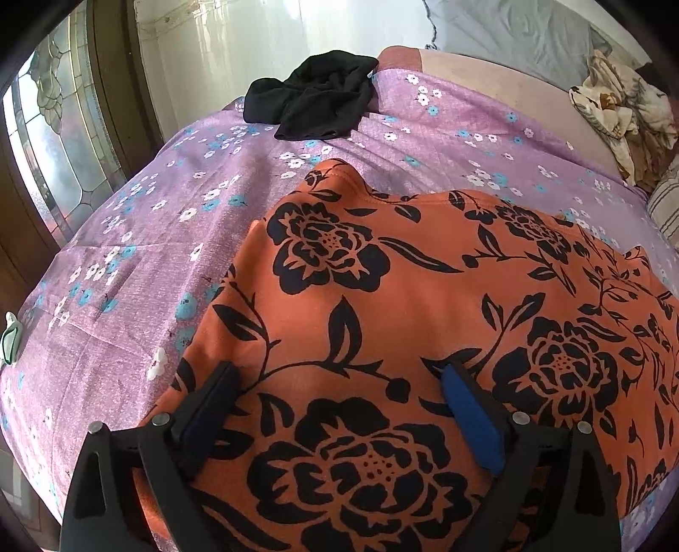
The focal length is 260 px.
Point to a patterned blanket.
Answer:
[619,106]

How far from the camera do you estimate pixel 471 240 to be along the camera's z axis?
6.17 inches

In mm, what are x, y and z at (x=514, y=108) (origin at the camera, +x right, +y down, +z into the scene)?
(367, -385, 347)

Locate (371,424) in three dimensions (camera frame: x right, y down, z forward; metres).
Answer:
(0.013, 0.053, 0.093)

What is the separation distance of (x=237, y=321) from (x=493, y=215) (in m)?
0.191

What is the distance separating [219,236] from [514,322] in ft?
0.691

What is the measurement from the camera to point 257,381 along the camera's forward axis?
0.345ft

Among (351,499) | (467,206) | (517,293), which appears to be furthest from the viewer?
(467,206)

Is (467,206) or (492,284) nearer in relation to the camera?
(492,284)

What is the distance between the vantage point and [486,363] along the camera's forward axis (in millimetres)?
109

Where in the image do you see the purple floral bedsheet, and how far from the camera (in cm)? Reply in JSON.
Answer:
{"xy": [127, 237], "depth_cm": 23.1}

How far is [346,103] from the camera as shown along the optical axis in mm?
404

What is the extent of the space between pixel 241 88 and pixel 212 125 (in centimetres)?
36.0

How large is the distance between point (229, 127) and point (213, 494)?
24.26 inches

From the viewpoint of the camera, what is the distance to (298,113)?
0.364 meters

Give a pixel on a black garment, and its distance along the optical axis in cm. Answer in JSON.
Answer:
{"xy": [314, 101], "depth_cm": 36.7}

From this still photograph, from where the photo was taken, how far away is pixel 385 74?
40.3 centimetres

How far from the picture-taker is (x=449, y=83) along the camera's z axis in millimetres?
361

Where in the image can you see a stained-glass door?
(55, 148)

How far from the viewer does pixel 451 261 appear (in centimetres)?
14.4

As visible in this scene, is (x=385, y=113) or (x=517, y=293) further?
(x=385, y=113)

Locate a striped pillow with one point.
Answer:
[666,204]
